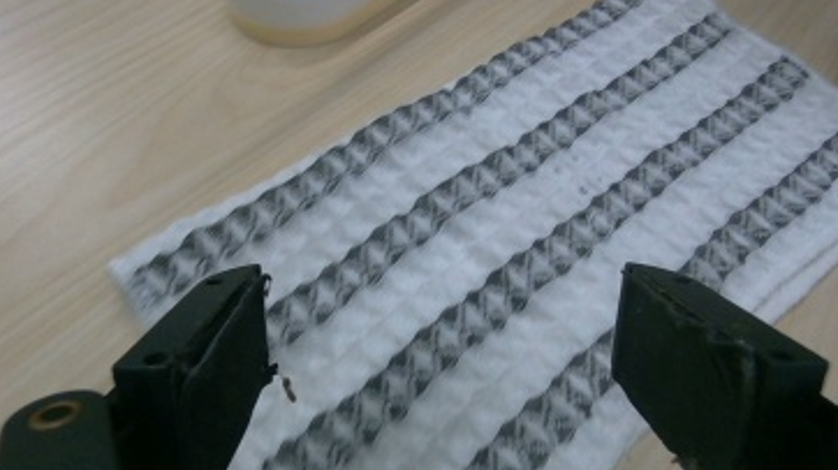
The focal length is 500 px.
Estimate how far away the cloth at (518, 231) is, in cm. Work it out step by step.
Physical size ≈ 14.6 cm
Endpoints: (443, 88), (631, 444)
Apparent size = √((631 − 443)² + (444 − 88)²) = 403 px
Depth = focal length × physical size ÷ apparent size = 500 × 14.6 ÷ 403 = 18.1 cm
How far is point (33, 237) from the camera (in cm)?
16.8
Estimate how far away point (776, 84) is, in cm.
21.3
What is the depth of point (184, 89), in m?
0.204
